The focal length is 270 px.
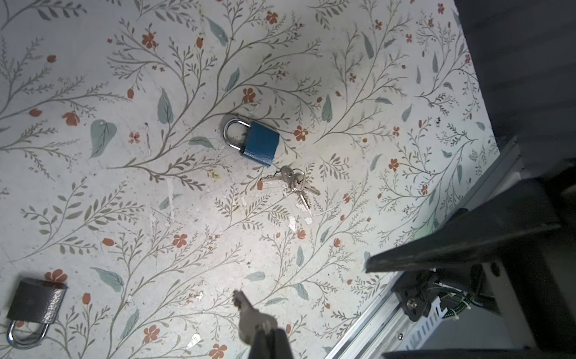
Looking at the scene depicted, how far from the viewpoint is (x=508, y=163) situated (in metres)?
0.557

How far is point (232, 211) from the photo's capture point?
0.940 ft

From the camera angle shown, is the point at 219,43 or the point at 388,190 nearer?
the point at 219,43

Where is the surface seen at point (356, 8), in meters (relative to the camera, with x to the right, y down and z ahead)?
(0.088, -0.212, 0.373)

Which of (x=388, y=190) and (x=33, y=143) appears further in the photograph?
(x=388, y=190)

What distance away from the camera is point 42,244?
206mm

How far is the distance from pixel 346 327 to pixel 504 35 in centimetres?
52.6

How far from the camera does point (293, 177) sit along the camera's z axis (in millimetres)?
323

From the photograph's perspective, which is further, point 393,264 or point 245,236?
point 245,236

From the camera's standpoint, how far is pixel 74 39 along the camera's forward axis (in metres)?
0.220

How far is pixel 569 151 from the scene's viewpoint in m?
0.520

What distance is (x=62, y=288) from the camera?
20.7 cm

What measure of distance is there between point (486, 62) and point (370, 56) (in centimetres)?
29.7

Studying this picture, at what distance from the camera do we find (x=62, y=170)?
0.700ft

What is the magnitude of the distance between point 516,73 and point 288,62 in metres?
0.447

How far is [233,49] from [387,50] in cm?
23.1

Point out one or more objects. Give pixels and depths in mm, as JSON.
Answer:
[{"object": "worktop", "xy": [134, 222], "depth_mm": 240}, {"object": "grey padlock", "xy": [37, 302], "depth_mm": 194}]

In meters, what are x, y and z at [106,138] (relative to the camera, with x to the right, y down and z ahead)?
(-0.164, -0.034, 0.230)
